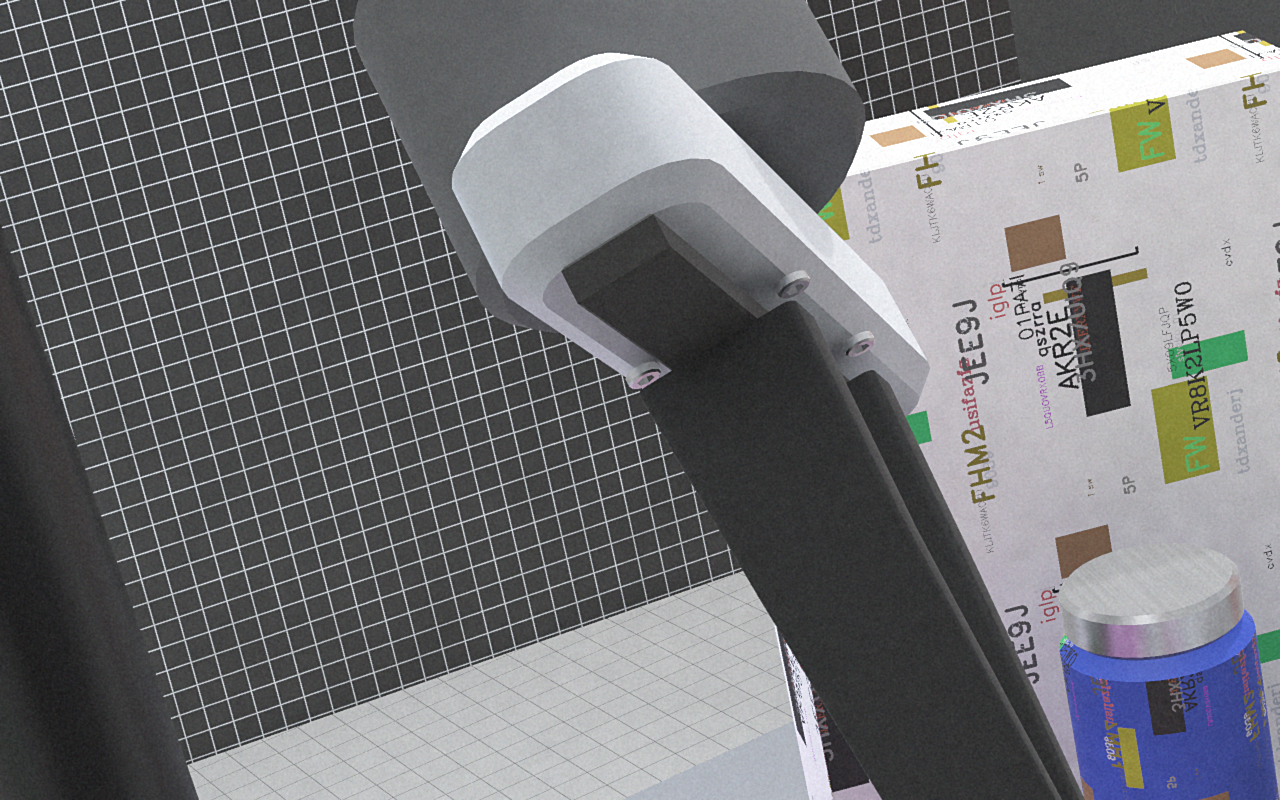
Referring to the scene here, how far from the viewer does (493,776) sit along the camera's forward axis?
3011 millimetres

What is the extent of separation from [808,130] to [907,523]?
0.068 metres

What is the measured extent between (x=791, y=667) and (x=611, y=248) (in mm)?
636

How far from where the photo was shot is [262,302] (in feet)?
10.129

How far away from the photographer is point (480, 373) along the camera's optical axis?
10.498 ft

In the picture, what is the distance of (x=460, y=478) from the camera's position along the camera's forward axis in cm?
322.2

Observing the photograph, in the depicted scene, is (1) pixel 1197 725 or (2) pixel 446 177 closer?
(2) pixel 446 177

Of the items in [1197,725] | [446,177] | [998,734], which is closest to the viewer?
[998,734]

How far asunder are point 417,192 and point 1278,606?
221.4 cm

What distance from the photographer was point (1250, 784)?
89.3 centimetres

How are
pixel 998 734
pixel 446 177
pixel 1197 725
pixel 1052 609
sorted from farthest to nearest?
pixel 1052 609, pixel 1197 725, pixel 446 177, pixel 998 734

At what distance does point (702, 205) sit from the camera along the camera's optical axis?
368 millimetres

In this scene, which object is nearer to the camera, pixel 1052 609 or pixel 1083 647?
pixel 1083 647

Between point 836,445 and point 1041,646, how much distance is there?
592 millimetres

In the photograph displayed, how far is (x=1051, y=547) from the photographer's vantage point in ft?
3.127

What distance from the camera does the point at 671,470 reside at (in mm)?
3316

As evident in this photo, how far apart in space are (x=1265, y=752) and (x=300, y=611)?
7.762 feet

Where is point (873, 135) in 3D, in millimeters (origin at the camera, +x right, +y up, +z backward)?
(76, 86, -937)

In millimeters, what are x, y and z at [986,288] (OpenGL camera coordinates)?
(110, 36, -921)

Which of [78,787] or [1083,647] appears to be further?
[1083,647]

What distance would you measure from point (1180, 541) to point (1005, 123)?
0.508ft

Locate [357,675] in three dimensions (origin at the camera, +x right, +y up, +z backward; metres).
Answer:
(-0.316, -0.309, -3.236)

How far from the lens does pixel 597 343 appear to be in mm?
392
